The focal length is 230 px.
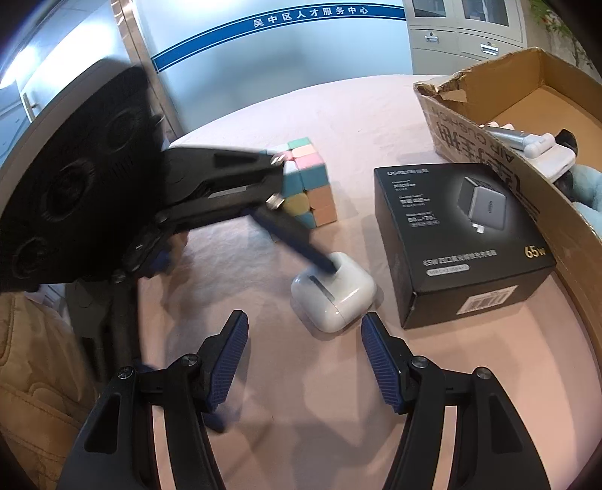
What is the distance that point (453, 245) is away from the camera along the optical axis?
10.5cm

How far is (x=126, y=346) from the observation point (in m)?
0.08

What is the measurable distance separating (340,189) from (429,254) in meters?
0.14

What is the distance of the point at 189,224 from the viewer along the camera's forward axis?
0.11m

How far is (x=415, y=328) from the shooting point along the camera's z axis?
0.13 m

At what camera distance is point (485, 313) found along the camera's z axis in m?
0.12

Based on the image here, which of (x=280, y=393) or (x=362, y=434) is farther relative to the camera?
(x=280, y=393)

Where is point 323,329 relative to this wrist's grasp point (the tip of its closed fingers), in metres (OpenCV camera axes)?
(0.011, 0.006, 0.004)

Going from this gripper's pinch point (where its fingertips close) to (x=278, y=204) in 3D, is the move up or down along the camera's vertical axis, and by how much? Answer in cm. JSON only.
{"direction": "up", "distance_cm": 6.3}

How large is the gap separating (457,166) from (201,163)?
17.8cm

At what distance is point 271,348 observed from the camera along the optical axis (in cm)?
14.3

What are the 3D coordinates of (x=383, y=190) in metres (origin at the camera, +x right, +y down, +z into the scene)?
(0.053, -0.043, 0.141)

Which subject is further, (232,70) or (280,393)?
(232,70)

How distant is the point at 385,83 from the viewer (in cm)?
49.3

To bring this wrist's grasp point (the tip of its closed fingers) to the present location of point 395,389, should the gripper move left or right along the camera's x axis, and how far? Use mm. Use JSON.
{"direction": "right", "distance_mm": 30}

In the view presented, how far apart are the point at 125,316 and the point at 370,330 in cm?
11.4

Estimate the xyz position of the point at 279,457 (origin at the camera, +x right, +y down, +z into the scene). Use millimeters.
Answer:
(-13, 114, 97)

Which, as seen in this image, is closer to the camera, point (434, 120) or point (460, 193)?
point (460, 193)

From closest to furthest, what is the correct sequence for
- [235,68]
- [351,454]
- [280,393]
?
1. [351,454]
2. [280,393]
3. [235,68]

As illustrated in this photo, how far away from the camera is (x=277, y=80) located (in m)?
1.17

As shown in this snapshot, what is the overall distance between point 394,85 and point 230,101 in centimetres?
114.6

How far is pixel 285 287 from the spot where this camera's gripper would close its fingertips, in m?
0.04

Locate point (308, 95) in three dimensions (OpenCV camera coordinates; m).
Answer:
(0.016, -0.424, 0.508)

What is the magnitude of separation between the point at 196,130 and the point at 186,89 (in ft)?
2.91

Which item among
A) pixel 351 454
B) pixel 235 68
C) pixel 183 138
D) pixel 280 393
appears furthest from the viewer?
pixel 235 68

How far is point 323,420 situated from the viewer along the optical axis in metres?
0.11

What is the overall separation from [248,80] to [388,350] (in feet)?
5.13
